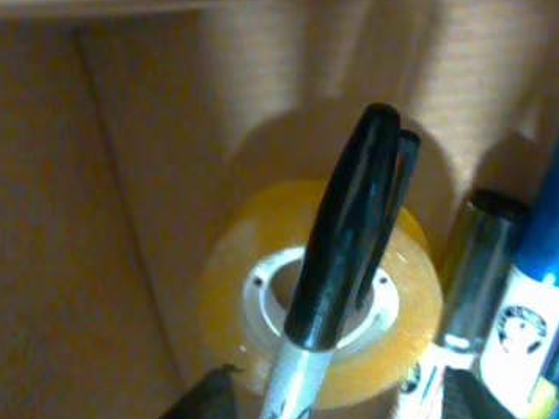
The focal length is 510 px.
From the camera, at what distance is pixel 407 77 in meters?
0.113

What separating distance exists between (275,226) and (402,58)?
0.047 metres

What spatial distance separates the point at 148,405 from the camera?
13.5cm

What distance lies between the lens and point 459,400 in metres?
0.078

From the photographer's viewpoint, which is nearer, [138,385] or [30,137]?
[30,137]

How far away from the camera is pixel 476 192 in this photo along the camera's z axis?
0.119 metres

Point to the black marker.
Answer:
(344,242)

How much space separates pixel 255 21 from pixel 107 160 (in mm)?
49

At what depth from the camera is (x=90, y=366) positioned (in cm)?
11.4

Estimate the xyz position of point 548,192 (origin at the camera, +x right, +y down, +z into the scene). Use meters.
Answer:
(0.057, -0.004, 0.101)

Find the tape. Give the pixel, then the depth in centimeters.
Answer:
(394, 303), 11.8 centimeters

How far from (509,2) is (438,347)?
8.2 cm

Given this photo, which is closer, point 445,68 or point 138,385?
point 445,68

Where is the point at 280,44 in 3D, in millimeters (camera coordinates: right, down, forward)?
(1, -37, 114)

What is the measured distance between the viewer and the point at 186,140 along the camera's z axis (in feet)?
0.409

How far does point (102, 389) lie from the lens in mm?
117

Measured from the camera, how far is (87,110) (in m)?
0.123

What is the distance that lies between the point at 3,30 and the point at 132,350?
0.076 meters
